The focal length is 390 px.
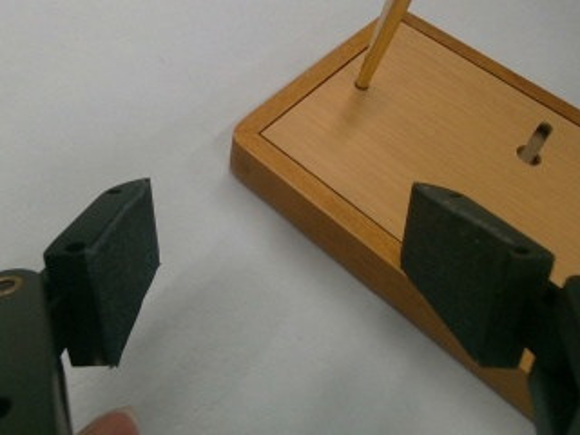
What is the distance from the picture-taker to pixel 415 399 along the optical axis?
12.6 cm

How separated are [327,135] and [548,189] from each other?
0.08 m

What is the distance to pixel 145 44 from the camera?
0.18 meters

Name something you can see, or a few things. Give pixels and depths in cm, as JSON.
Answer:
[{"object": "wooden board", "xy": [450, 154], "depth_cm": 14.9}, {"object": "thin wooden peg", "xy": [376, 46], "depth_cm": 14.7}]

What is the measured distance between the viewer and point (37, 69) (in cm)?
15.9

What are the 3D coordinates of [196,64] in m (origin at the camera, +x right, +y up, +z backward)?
(-0.043, 0.071, -0.178)

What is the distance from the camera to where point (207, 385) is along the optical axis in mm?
114

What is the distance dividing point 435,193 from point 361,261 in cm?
4.3

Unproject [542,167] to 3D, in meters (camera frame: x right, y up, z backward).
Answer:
(0.094, 0.019, -0.155)

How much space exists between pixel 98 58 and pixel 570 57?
9.91 inches

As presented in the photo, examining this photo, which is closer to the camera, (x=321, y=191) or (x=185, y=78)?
(x=321, y=191)

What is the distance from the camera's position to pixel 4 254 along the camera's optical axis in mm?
119

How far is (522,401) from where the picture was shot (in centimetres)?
12.4

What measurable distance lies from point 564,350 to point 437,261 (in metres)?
0.03

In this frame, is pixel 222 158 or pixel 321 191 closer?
pixel 321 191

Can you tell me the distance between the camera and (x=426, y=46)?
0.586ft

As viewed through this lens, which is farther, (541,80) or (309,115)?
(541,80)

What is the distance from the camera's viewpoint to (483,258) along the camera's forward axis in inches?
3.16
